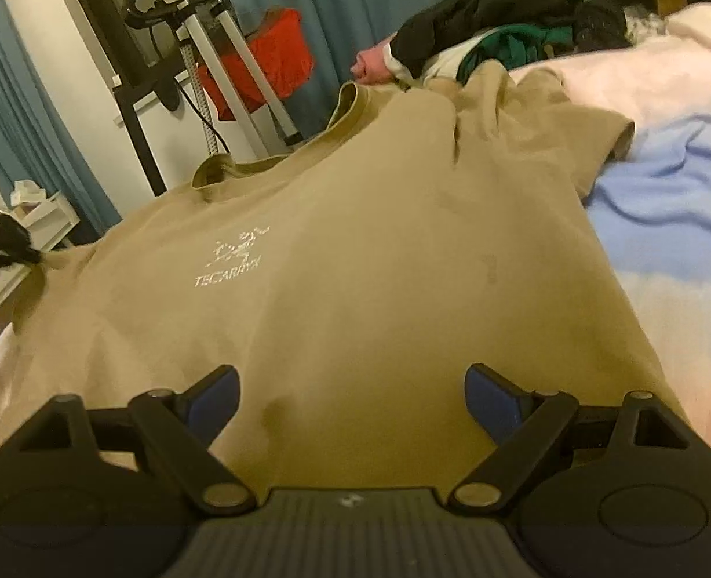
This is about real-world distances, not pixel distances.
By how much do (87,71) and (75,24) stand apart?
0.23 meters

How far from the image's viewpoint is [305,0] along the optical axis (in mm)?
1134

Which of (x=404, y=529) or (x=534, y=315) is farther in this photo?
(x=534, y=315)

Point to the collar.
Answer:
(292, 158)

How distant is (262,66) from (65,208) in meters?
1.11

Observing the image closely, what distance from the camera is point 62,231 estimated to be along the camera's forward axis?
143.5 centimetres

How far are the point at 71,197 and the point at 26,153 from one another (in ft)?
1.06

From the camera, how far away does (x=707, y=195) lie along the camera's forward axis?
0.530 feet

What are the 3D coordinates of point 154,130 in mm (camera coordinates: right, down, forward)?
(-799, -621, 1491)

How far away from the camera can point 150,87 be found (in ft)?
4.55

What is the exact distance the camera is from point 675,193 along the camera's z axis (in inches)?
6.88

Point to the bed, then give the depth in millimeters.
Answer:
(706, 234), 149 millimeters

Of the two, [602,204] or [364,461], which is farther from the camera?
[602,204]

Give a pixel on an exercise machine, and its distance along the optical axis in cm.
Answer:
(207, 54), 78.9 cm

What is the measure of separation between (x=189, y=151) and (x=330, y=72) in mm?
646

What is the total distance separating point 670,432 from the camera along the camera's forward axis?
0.07 meters

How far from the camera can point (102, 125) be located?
1.50 meters

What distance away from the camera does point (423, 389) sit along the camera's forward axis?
0.16 m

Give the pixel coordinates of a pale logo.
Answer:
[233,260]

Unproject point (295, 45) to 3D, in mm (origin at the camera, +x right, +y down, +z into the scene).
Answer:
(-147, -597, 931)
